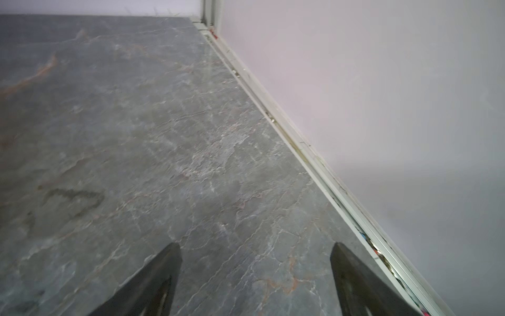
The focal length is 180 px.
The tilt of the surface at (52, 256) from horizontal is 0°.
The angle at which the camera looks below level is 54°.
